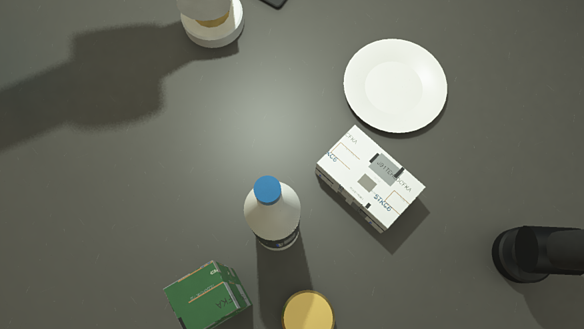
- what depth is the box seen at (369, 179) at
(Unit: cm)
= 72.6
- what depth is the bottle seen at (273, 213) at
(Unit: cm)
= 53.1
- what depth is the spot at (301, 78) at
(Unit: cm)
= 84.6
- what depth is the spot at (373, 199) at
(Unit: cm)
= 71.7
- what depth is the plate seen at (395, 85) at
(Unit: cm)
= 83.6
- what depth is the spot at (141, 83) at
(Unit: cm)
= 84.4
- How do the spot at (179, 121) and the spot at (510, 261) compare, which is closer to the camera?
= spot at (510, 261)
